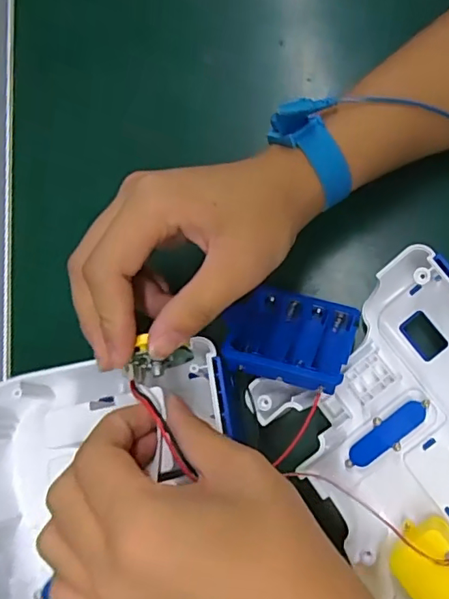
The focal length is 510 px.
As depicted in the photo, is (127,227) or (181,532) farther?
(127,227)

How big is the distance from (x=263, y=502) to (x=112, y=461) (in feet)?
0.211

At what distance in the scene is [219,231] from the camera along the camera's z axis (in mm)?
264

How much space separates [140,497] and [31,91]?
12.88 inches

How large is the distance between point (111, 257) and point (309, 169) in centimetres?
11.4

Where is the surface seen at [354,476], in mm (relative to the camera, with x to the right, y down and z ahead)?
(77, 106, 291)

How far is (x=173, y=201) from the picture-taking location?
254 millimetres

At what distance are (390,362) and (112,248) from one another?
0.164 metres

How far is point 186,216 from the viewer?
0.258 metres

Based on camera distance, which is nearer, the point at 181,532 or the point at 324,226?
the point at 181,532

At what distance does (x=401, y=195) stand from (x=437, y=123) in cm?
5.8

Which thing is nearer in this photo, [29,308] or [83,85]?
[29,308]

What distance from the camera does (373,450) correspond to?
288 mm

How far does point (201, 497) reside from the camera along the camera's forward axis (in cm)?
21.7

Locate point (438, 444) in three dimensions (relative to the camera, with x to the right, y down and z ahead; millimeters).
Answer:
(125, 86, 278)

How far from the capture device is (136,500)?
207 mm

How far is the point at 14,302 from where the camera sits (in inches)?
14.89

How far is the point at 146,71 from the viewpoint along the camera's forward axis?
0.413m

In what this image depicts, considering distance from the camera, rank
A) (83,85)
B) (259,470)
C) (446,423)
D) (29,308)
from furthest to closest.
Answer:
1. (83,85)
2. (29,308)
3. (446,423)
4. (259,470)

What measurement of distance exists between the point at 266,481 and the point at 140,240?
125 mm

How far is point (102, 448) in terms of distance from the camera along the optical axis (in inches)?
8.99

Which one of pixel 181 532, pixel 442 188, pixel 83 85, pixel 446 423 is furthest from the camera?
pixel 83 85

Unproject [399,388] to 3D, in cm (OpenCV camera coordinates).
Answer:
(10.3, 5.4, 28.7)
